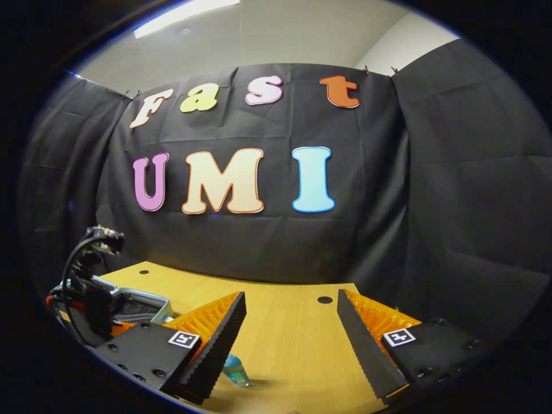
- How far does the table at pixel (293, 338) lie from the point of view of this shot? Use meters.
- Around 0.394 meters.
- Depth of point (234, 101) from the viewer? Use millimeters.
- I'd estimate 825 millimeters.
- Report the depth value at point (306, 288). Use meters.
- It's roughly 0.715 meters from the lens.
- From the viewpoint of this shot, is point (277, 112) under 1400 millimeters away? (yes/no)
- yes
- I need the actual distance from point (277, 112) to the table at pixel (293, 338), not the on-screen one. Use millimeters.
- approx 1022 millimeters
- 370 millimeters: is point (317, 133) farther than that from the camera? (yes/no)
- yes
